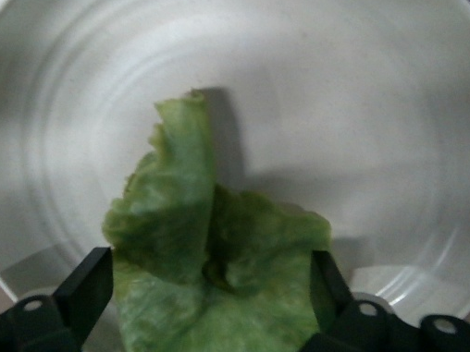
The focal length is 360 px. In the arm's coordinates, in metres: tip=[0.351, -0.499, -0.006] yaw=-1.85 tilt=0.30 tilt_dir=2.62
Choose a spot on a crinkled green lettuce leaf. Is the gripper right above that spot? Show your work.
Crinkled green lettuce leaf: pixel (212, 250)
Where the gripper would land: (211, 269)
Offset right in the picture ≈ 0.004 m
Offset up in the picture ≈ 0.024 m
Picture right, in the arm's axes = (cos(yaw), sin(yaw)) = (cos(-1.85), sin(-1.85)) = (-0.276, -0.961)
Picture up, in the arm's axes = (-sin(yaw), cos(yaw)) = (0.961, -0.276)
Move = offset right × picture right + offset up × picture up = 0.004 × (-0.276, -0.961) + 0.024 × (0.961, -0.276) = (0.022, -0.010) m
Goal = tip + move = (0.351, -0.499) + (0.022, -0.010) = (0.373, -0.509) m
Length of the move = √(0.022² + (-0.010)²) = 0.024 m
Lined up (within 0.02 m)? 0.024 ≥ 0.02, so no
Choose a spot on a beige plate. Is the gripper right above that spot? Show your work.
Beige plate: pixel (352, 92)
Where the gripper would land: (211, 269)
Offset right in the picture ≈ 0.052 m
Offset up in the picture ≈ 0.086 m
Picture right, in the arm's axes = (cos(yaw), sin(yaw)) = (cos(-1.85), sin(-1.85)) = (-0.276, -0.961)
Picture up, in the arm's axes = (-sin(yaw), cos(yaw)) = (0.961, -0.276)
Move = offset right × picture right + offset up × picture up = 0.052 × (-0.276, -0.961) + 0.086 × (0.961, -0.276) = (0.068, -0.074) m
Goal = tip + move = (0.351, -0.499) + (0.068, -0.074) = (0.419, -0.573) m
Length of the move = √(0.068² + (-0.074)²) = 0.100 m
Lined up (within 0.02 m)? 0.100 ≥ 0.02, so no
